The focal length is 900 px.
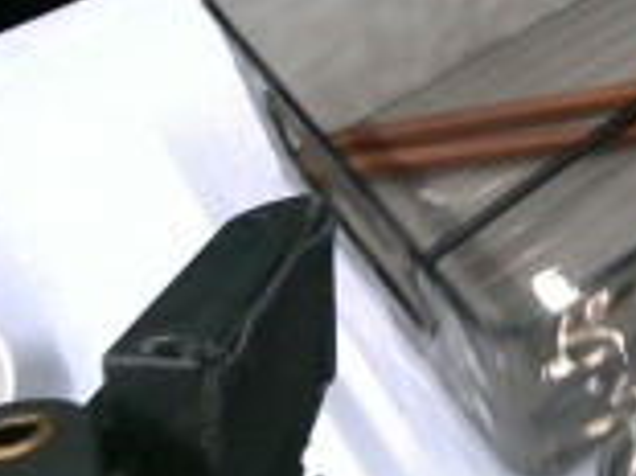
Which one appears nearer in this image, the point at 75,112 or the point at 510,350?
the point at 510,350

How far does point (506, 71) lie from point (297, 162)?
3.81 inches

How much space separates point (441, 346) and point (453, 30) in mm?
147

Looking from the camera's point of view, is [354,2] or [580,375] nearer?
[580,375]

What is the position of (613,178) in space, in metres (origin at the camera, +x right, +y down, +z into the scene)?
(0.095, -0.019, 0.277)

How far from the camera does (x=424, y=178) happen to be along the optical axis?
0.296 meters

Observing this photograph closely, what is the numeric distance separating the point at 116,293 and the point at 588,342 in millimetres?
171

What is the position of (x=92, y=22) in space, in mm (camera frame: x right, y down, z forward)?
(-93, -92, 404)

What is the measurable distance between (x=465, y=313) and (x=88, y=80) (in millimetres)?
250

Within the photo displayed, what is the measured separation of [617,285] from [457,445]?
85 mm

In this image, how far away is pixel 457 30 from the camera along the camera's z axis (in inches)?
12.58

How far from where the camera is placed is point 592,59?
314 millimetres

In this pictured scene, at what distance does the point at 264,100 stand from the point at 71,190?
4.38 inches

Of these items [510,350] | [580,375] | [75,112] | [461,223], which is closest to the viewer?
[510,350]

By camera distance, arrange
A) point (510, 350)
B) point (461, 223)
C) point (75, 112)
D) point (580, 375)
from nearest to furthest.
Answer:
point (510, 350) < point (580, 375) < point (461, 223) < point (75, 112)

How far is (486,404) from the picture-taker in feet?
0.677

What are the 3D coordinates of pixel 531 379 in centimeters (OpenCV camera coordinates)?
(4.4, 2.9, 18.1)

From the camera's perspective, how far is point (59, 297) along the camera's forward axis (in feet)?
1.019

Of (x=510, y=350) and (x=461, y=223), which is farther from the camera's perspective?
(x=461, y=223)

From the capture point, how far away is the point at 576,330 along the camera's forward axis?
0.175 metres

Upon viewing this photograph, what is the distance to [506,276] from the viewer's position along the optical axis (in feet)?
0.870

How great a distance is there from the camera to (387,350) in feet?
0.864

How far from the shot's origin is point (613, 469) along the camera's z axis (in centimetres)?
14.5
